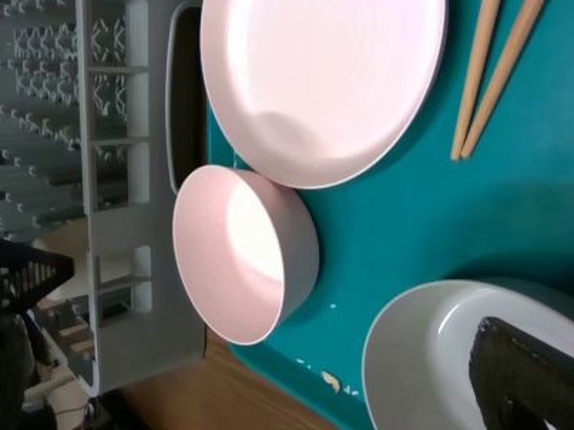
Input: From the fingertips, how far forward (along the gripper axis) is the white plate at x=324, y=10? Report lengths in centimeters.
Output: ~22.0 centimetres
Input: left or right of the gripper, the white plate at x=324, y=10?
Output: right
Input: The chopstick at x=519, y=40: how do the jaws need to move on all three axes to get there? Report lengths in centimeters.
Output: 11.5 centimetres right, 4.1 centimetres up, 13.0 centimetres forward
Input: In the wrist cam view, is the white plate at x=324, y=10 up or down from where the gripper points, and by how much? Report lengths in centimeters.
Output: 4.4 centimetres up
